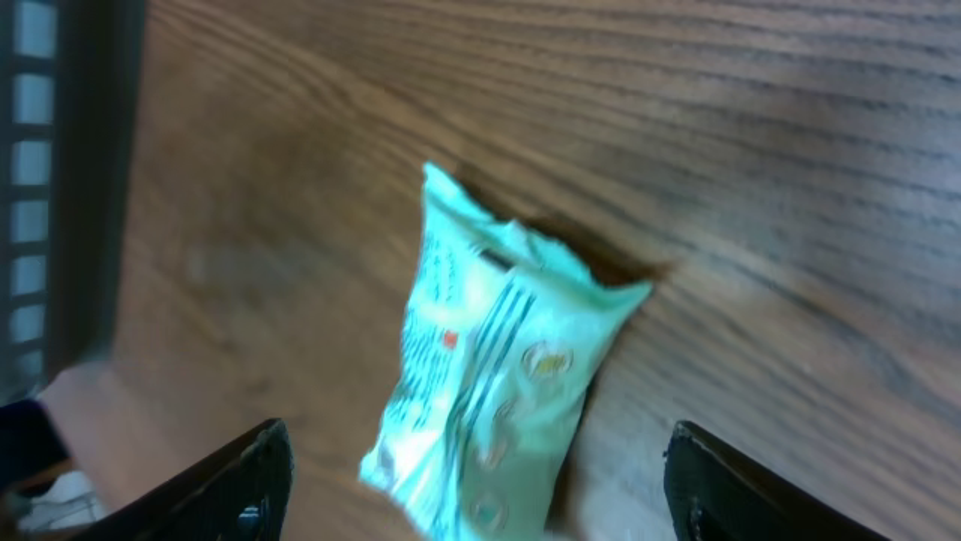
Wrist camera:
(1) Tell me the along-axis distance from the gripper's tips to the packet at x=488, y=398. Tell me briefly.
Solution: Still 0.042 m.
(2) How far to the side of the end effector does the packet at x=488, y=398 lie? Tell me briefly.
Solution: Approximately 0.004 m right.
